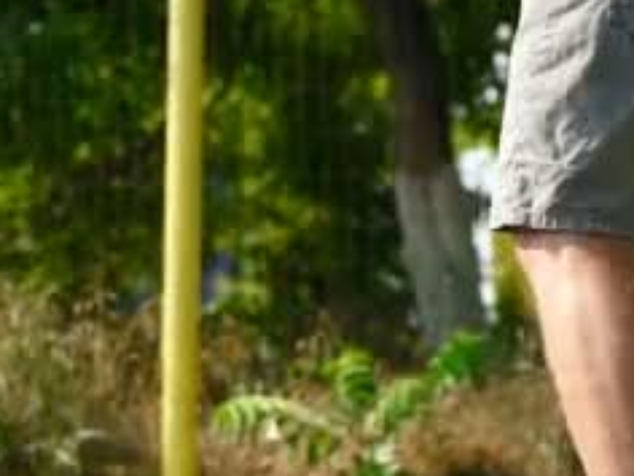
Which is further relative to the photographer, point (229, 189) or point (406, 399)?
point (229, 189)

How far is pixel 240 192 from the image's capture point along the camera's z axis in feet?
30.0

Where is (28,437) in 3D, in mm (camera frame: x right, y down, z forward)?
(-841, 579, 7765)

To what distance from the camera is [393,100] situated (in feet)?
30.6

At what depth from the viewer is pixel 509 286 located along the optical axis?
27.9ft

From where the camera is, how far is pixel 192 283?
7086mm

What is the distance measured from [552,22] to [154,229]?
17.4ft

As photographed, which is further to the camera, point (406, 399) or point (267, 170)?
point (267, 170)

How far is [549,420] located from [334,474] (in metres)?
0.62

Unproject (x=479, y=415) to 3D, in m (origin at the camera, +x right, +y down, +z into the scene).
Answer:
(0.44, 0.48, 7.27)

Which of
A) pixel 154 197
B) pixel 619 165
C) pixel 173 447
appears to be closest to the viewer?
pixel 619 165

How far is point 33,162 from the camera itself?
850cm

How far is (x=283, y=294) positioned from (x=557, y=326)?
20.3 feet

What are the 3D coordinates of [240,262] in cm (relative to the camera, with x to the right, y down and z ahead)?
(-29, 9, 1000)

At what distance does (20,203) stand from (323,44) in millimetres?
1191

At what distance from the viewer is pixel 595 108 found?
10.5ft

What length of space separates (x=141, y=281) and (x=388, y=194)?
1.32 metres

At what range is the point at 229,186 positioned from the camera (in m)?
9.24

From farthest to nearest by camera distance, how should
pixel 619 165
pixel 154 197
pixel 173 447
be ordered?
1. pixel 154 197
2. pixel 173 447
3. pixel 619 165

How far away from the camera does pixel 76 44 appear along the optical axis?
859 centimetres

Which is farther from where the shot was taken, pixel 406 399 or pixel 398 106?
pixel 398 106

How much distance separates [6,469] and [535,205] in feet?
15.4

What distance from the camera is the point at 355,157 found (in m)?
9.22
